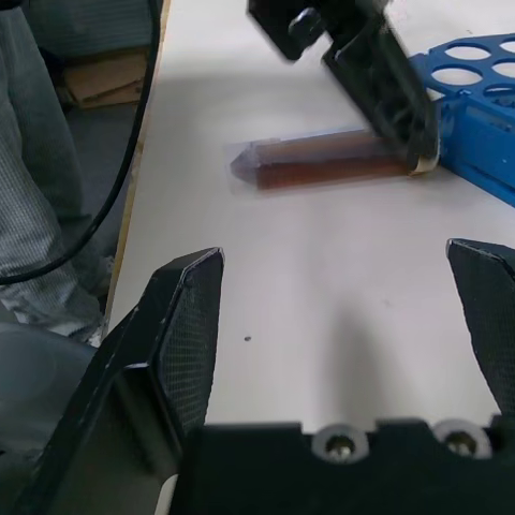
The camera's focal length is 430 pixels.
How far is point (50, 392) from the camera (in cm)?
32.7
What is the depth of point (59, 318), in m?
0.83
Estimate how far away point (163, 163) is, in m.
0.25
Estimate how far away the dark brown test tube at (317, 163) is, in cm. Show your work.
Real size ≈ 2.5 cm
Edges: (315, 136), (320, 185)
Size in the image = sqrt((320 - 315)^2 + (185 - 136)^2) = 49 px
Depth = focal length * real size / size in the image = 430 * 2.5 / 49 = 21.9 cm
